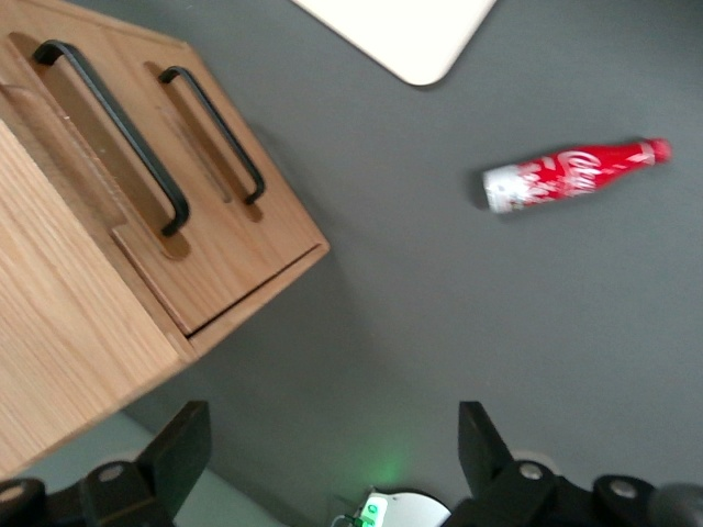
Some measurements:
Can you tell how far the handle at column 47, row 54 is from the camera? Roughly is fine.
Somewhere near 32 cm.
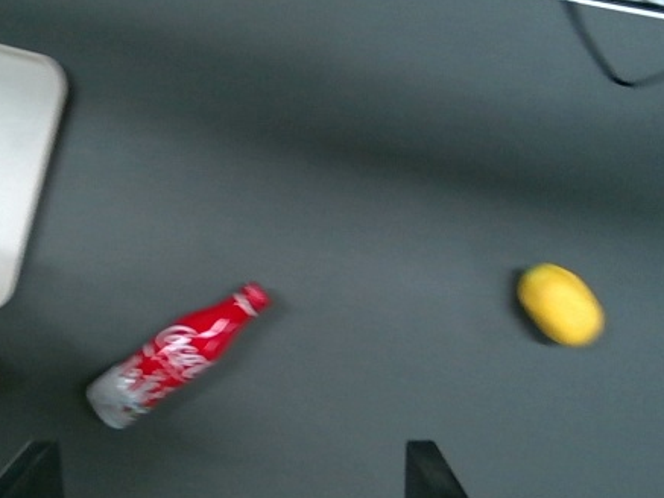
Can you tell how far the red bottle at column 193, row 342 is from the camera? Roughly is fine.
Somewhere near 54 cm.
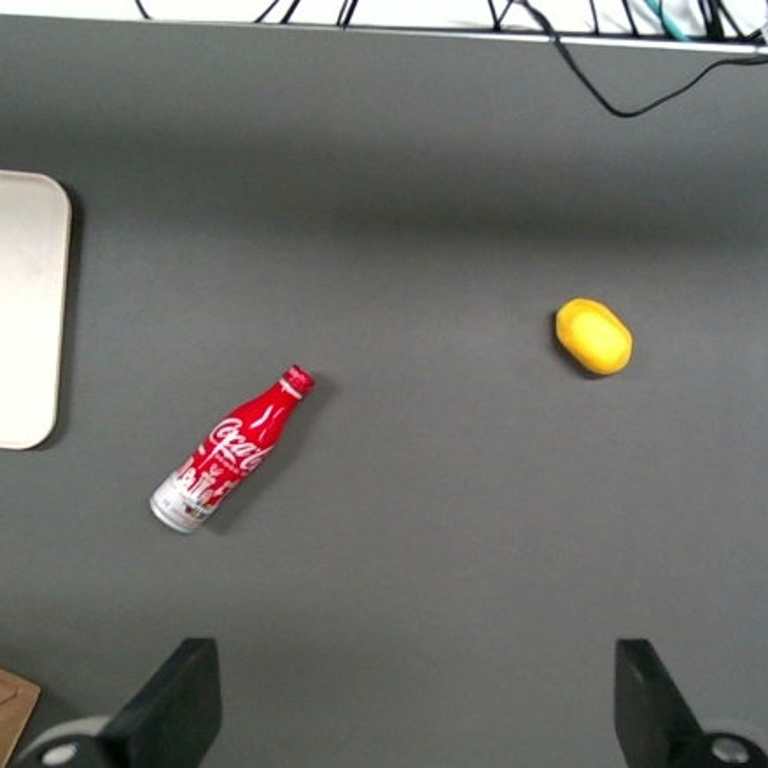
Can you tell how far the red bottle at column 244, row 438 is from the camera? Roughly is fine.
Somewhere near 63 cm.
